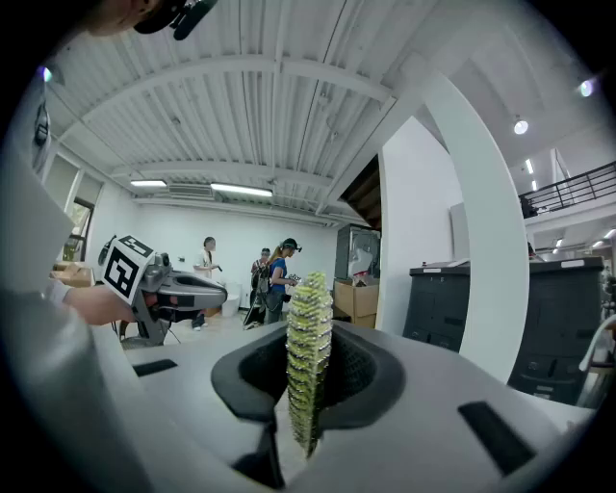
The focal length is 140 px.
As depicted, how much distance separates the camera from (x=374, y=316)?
1275mm

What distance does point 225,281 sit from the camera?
11.322 feet

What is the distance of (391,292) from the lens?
3.962ft

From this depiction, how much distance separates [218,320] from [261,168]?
3.118 meters

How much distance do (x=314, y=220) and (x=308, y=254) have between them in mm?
975

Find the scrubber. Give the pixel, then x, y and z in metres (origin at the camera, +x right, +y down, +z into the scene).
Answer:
[309, 358], at (-0.001, 0.057, 0.066)

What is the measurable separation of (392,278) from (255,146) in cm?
259.8

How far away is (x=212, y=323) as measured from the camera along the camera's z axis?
92.97 inches

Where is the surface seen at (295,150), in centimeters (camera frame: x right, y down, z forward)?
(-25.3, -156.3, 206.5)

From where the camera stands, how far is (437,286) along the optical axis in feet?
2.636

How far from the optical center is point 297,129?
65.46 inches

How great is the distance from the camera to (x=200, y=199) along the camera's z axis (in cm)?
322.1

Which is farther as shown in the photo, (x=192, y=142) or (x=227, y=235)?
(x=227, y=235)

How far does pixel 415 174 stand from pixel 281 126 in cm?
187.9

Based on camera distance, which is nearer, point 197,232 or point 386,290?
point 386,290

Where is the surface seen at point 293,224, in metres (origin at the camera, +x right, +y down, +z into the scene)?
(-0.508, -0.683, 4.103)

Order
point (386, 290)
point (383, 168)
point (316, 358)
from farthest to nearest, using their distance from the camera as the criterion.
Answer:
point (383, 168) > point (386, 290) > point (316, 358)

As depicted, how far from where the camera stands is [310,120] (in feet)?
4.887
